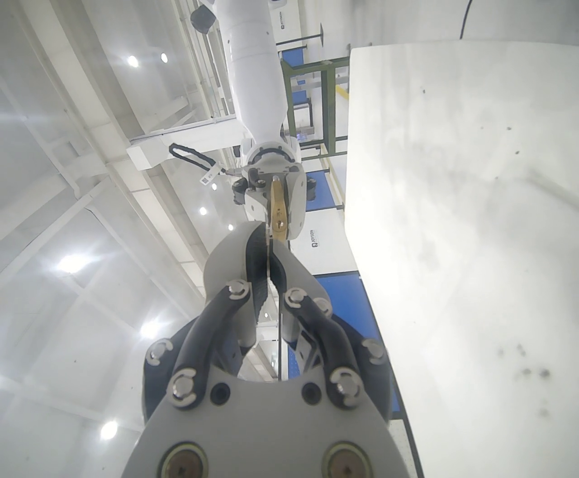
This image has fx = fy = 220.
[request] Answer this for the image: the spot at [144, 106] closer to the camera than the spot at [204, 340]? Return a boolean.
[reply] false
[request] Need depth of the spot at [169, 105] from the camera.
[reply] approximately 4.41 m
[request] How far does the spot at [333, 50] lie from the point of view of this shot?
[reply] approximately 2.95 m
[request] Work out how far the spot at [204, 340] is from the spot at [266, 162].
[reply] approximately 0.22 m
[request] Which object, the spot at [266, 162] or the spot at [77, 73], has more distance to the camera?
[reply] the spot at [77, 73]
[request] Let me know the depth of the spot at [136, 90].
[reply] approximately 3.65 m
